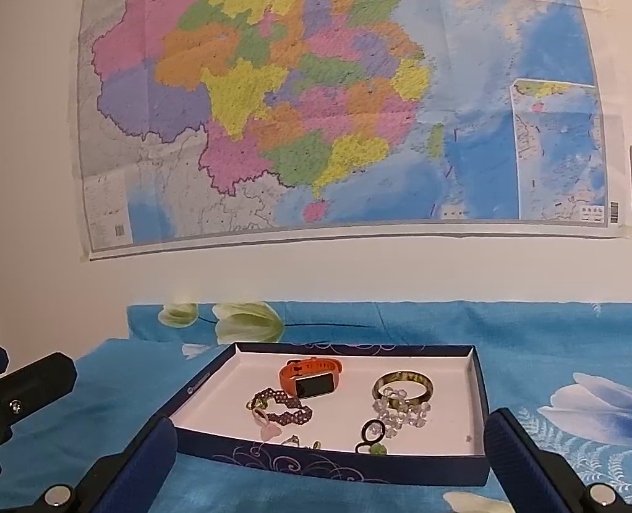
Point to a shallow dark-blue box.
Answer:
(478, 397)

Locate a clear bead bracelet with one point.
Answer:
[401,413]

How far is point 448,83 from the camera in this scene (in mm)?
437

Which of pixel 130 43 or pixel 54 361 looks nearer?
pixel 54 361

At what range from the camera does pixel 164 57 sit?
0.553 m

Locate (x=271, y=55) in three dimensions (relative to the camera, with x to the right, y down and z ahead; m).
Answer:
(-0.066, -0.297, 0.498)

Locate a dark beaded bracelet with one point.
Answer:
[280,409]

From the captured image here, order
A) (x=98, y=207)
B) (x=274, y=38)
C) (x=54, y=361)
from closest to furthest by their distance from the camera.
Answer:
(x=54, y=361)
(x=274, y=38)
(x=98, y=207)

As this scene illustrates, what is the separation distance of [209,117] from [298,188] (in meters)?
0.189

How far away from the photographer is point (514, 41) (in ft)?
1.301

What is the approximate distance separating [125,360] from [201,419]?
0.230m

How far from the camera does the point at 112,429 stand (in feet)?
1.097

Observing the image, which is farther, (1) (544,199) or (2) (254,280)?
(2) (254,280)

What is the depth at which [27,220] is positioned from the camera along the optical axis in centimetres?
75.7

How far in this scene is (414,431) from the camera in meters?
0.302

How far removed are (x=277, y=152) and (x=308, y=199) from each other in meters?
0.082

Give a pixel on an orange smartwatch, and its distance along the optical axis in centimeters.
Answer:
(314,378), 37.5 centimeters

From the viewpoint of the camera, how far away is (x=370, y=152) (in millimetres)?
489

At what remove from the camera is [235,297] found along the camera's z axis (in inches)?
23.55

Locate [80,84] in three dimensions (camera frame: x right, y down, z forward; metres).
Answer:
(-0.485, -0.376, 0.624)

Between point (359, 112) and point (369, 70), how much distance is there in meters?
0.063
